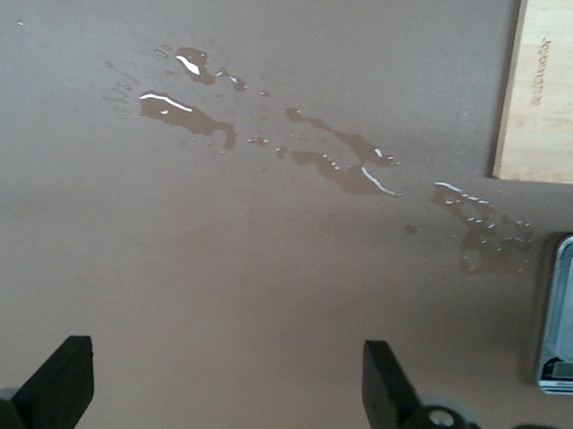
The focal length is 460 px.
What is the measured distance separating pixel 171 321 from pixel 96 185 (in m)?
0.192

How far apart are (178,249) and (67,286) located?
149mm

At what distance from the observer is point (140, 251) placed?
0.550m

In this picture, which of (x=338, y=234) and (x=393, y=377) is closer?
(x=393, y=377)

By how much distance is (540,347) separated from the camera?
0.588m

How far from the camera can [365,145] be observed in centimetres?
53.0

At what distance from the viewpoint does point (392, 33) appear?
0.501m

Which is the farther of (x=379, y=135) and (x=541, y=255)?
(x=541, y=255)

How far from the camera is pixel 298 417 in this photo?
2.016 feet

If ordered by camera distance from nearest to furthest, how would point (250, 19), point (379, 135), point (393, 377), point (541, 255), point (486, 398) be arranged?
point (393, 377) → point (250, 19) → point (379, 135) → point (541, 255) → point (486, 398)

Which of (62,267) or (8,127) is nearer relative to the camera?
(8,127)

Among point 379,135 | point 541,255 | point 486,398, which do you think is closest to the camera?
point 379,135

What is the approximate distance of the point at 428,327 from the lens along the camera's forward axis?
0.590m

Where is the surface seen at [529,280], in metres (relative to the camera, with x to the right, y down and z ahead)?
(0.295, 0.079, 0.580)

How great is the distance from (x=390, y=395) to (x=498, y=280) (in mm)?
513

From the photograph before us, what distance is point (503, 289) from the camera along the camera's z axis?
0.582m

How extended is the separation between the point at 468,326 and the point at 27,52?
0.615 metres

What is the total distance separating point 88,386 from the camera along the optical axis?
0.146 meters

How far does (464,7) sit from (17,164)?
0.536 metres

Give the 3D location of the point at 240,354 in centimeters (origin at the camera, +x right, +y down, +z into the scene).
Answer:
(-5.9, 17.8, 58.9)

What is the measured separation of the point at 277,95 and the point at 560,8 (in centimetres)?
31.6

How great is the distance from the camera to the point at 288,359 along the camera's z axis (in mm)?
593

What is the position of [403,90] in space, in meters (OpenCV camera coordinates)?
(0.131, -0.139, 0.517)
